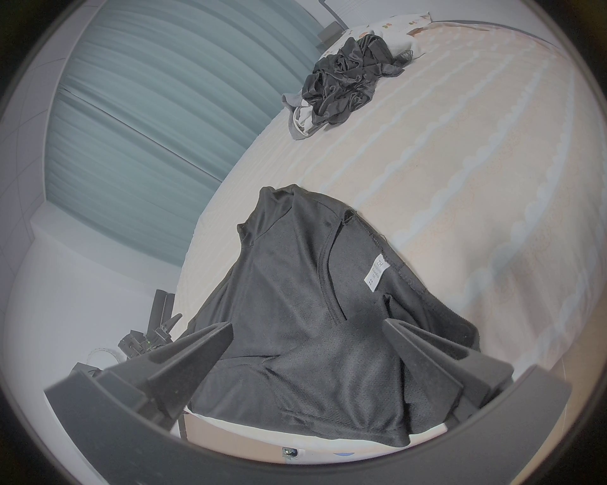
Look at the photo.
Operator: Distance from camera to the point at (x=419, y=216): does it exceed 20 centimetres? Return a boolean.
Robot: False
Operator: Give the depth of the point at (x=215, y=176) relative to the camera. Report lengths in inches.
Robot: 58.8 inches.
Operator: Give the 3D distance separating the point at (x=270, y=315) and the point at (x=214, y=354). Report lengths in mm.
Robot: 150 millimetres.
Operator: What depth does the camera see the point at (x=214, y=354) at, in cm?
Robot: 6.7 centimetres.
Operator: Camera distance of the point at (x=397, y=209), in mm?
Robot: 159 millimetres.
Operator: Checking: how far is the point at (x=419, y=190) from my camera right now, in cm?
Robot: 14.7 centimetres.
